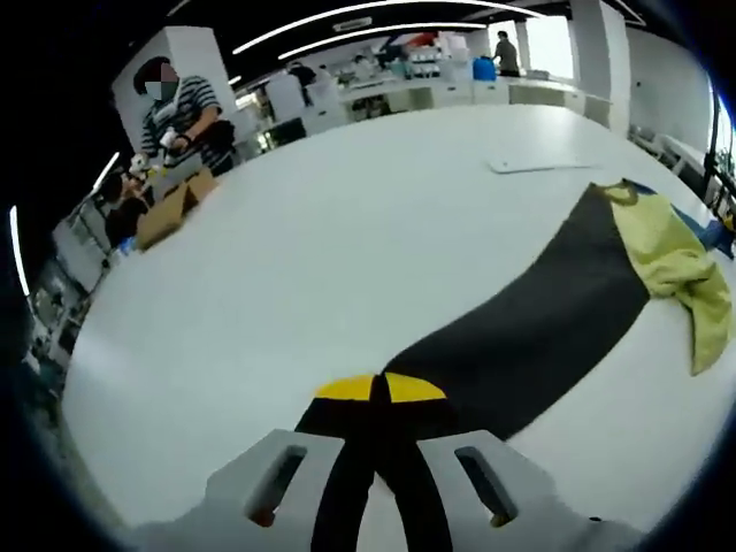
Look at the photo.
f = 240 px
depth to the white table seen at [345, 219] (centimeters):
34
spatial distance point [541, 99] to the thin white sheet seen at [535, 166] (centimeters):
293
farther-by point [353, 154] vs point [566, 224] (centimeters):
29
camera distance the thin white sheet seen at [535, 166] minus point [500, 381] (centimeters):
21
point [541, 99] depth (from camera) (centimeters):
187
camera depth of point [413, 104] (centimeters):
229
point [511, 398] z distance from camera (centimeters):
13
